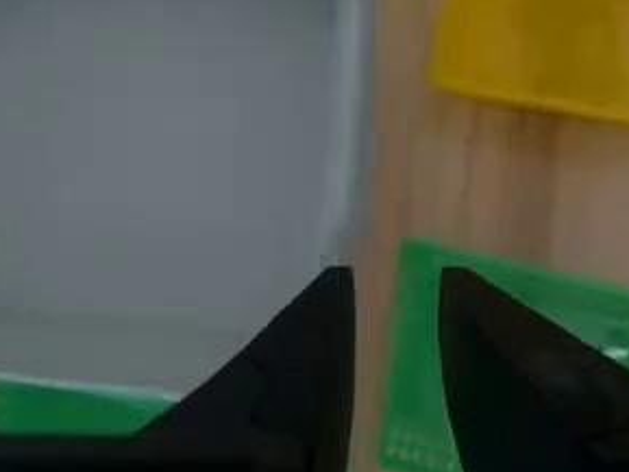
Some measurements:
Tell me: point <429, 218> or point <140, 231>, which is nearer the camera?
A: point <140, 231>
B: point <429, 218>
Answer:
A
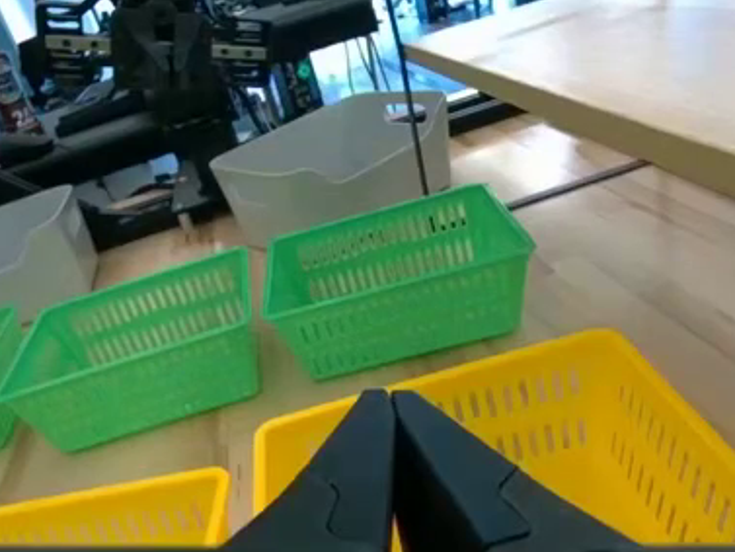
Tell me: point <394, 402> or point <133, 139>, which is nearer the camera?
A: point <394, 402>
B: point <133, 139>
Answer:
A
